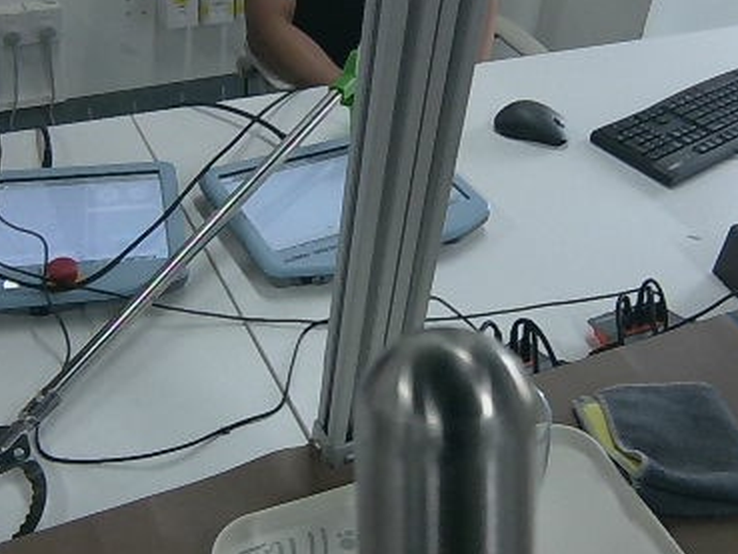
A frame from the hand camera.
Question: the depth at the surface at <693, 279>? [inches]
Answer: 43.1 in, roughly.

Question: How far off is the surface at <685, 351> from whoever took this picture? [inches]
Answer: Looks like 33.1 in.

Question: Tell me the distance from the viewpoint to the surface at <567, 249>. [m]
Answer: Roughly 1.116 m from the viewpoint.

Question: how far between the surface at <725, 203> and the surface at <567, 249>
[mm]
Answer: About 271 mm, straight-line.

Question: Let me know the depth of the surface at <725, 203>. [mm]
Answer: Approximately 1232 mm.

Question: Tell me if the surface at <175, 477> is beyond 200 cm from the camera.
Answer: No

